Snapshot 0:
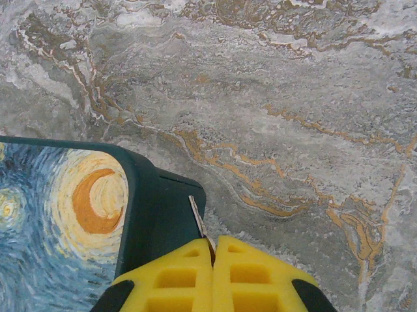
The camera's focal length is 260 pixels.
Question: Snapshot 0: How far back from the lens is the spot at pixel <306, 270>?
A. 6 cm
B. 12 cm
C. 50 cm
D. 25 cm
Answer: B

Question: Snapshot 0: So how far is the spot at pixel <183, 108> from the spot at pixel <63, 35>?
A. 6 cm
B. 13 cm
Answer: B

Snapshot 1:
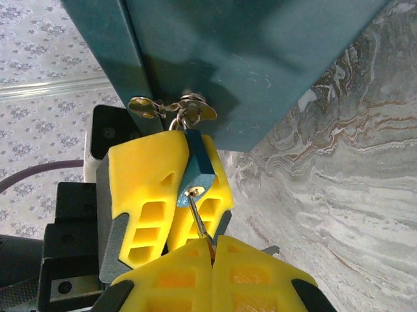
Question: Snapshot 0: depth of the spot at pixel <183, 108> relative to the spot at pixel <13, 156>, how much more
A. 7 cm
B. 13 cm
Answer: A

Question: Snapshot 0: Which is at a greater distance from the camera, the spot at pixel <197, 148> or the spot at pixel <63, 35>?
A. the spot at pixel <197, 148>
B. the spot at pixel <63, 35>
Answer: B

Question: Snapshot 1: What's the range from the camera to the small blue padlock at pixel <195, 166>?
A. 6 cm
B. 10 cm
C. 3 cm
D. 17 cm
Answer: B

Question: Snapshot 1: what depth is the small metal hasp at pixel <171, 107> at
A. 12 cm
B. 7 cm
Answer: A

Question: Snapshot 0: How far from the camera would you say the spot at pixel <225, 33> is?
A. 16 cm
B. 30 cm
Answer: A

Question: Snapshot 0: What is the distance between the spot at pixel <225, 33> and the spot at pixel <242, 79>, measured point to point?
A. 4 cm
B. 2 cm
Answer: A

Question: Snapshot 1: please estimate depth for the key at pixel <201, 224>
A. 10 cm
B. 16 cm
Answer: A

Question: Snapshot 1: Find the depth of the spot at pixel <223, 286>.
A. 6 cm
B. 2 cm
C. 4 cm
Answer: A

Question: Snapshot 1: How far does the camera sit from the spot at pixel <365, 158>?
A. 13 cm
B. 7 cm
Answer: A

